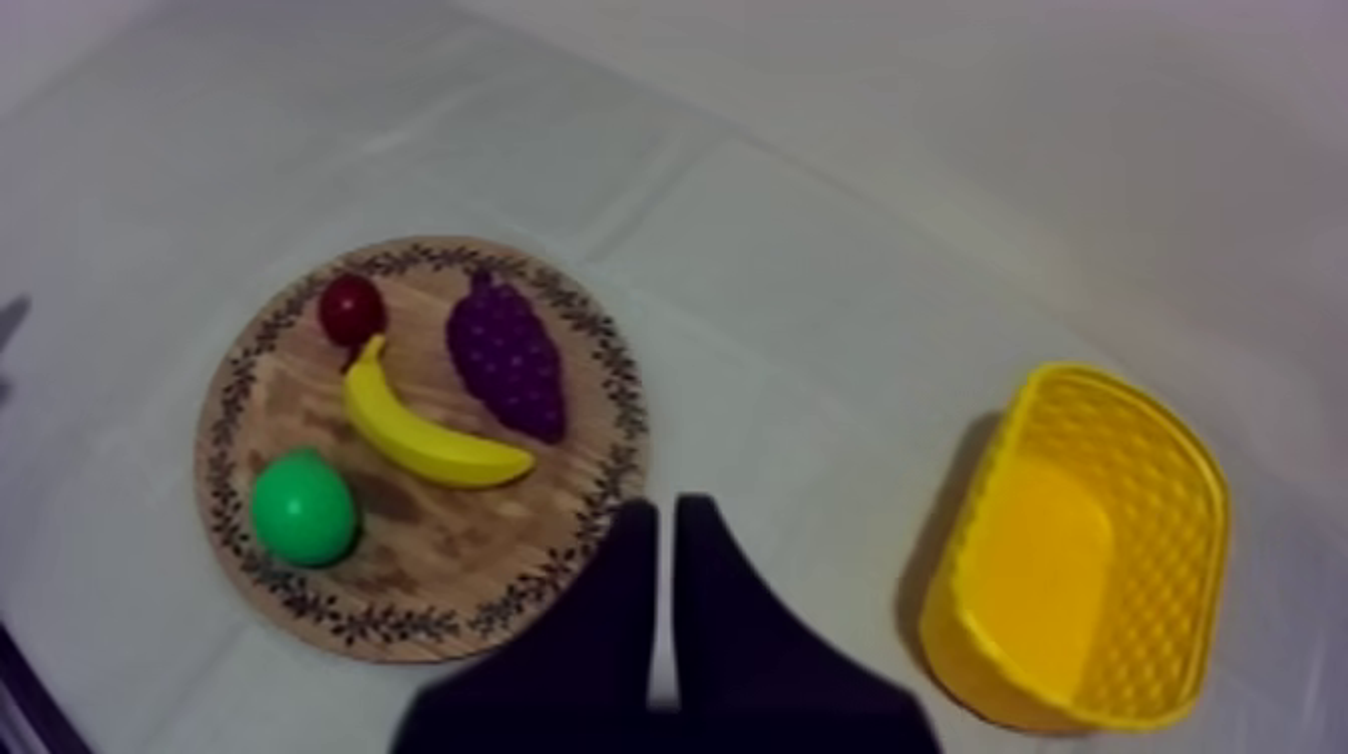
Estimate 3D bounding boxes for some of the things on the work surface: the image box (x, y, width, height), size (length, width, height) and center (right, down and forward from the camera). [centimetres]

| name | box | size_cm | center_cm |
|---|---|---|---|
| yellow plastic basket | [921, 365, 307, 367] | [22.5, 19.2, 10.7] | [24.6, 11.5, 42.9] |

